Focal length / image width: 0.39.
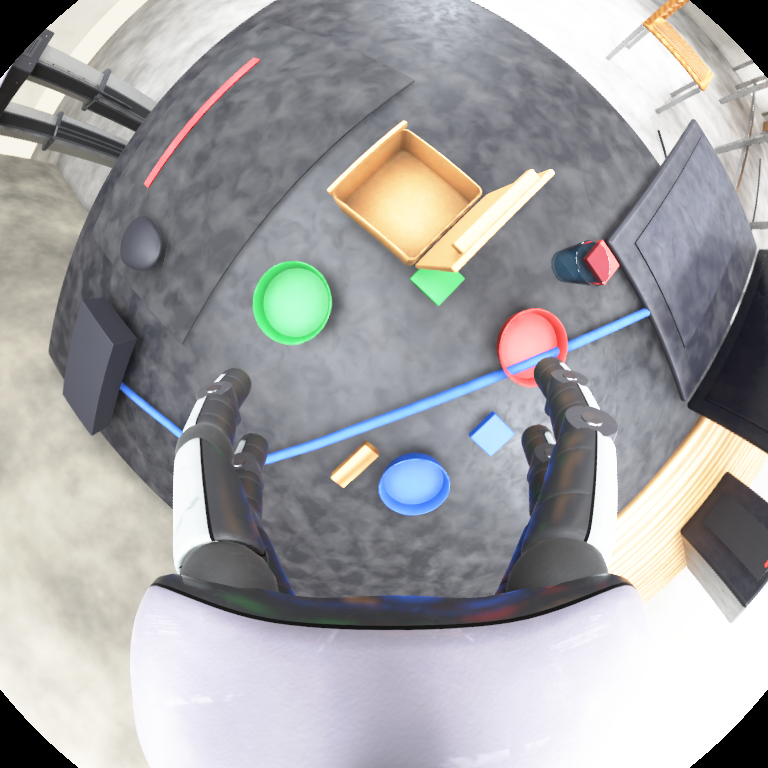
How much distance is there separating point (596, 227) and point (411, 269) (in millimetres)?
313

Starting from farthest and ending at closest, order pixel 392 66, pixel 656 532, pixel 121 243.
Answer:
pixel 656 532 > pixel 121 243 > pixel 392 66

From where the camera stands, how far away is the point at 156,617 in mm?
21

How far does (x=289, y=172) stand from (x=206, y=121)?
221mm

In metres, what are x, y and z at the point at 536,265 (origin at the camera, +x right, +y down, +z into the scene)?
(0.217, -0.169, 0.359)

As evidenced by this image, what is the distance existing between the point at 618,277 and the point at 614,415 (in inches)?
9.55

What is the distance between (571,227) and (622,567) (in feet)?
2.873

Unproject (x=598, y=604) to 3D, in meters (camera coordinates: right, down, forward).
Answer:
(0.027, 0.027, 0.023)

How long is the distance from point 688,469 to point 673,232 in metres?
0.562

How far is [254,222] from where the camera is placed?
1.143 ft

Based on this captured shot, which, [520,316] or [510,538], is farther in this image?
[510,538]

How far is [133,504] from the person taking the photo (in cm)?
47.4

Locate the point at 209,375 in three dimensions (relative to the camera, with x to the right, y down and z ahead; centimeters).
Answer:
(-28.1, -1.4, 42.0)

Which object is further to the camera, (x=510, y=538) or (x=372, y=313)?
(x=510, y=538)

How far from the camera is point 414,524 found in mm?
489

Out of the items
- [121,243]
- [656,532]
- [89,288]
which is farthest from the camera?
[656,532]

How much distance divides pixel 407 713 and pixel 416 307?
0.395 metres

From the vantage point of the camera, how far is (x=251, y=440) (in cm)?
13.7

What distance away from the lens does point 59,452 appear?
369 millimetres

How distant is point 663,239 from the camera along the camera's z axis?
11.96 inches

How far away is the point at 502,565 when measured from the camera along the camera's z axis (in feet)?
1.722

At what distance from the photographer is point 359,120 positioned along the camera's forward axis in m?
0.301
